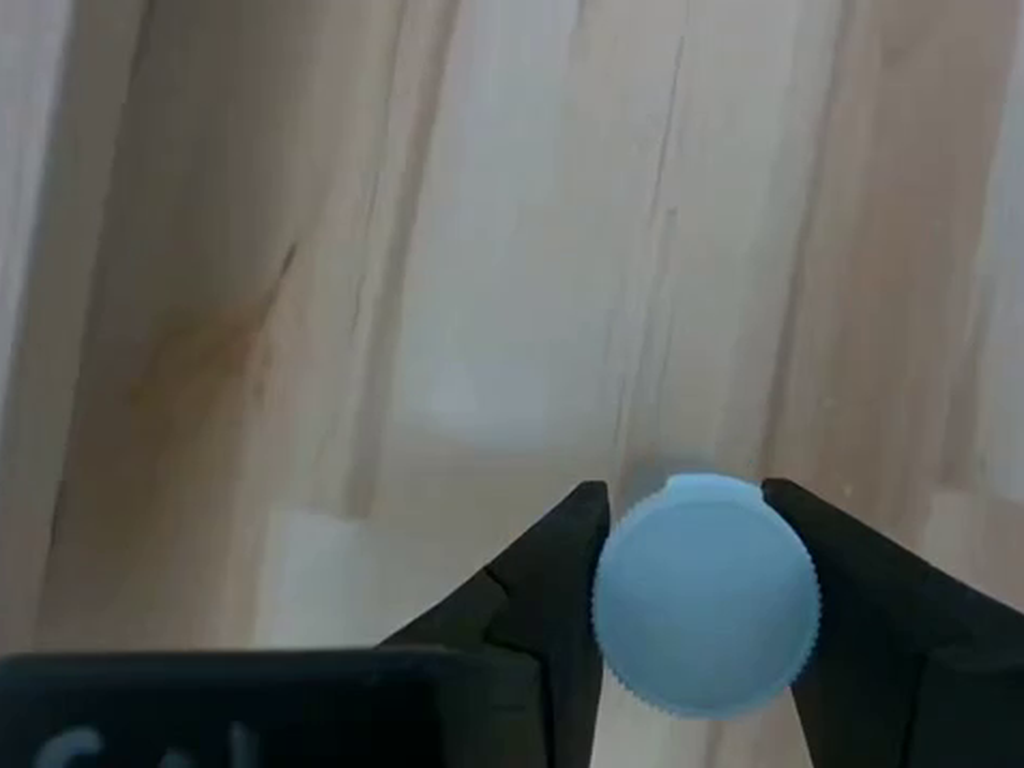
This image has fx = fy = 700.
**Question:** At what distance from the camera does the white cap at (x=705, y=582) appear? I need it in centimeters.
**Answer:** About 7.6 centimetres from the camera.

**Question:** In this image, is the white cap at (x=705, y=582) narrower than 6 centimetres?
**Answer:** yes

